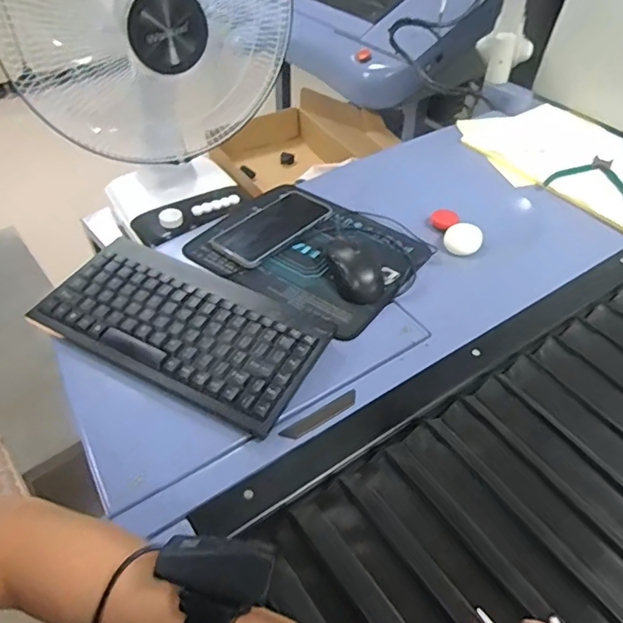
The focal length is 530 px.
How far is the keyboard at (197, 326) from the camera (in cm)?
55.7
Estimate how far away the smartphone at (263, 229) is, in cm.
69.2
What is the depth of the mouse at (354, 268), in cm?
62.7
